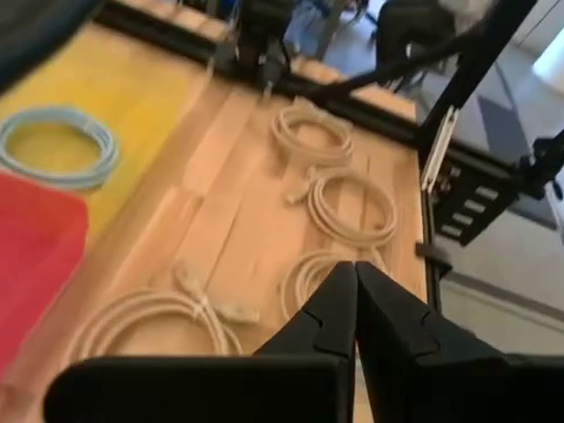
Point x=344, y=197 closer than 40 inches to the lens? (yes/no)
yes
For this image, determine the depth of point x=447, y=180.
Point x=447, y=180 sits about 75.4 centimetres away.
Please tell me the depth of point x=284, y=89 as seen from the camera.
Estimated at 71.1 centimetres.
